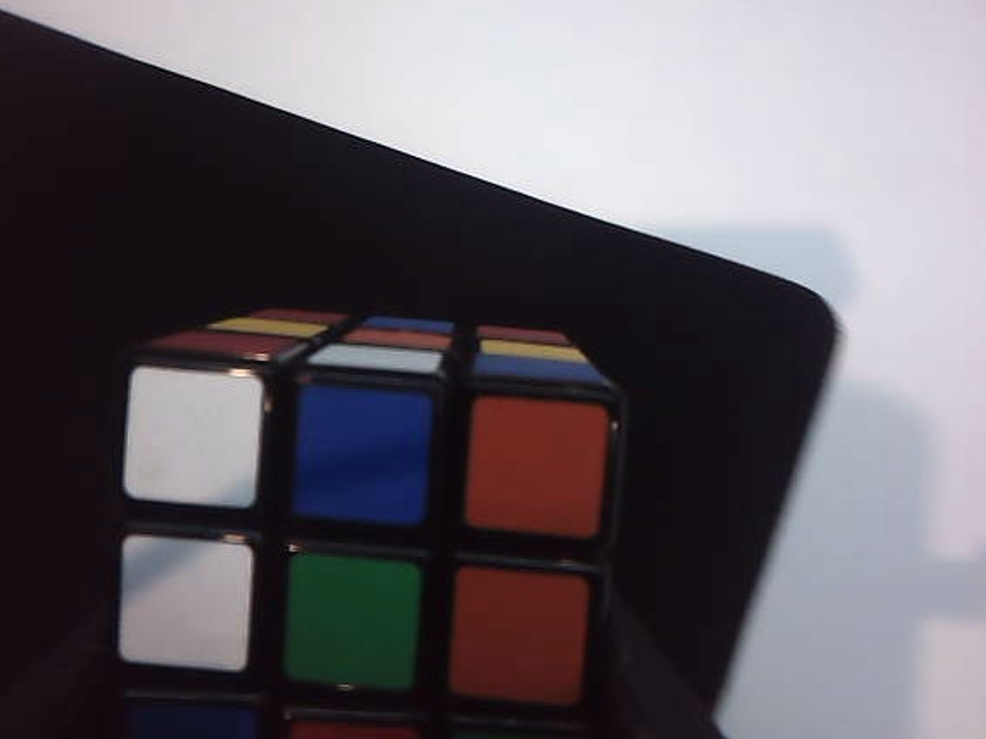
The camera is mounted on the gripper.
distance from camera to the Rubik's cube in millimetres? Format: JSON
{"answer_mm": 91}

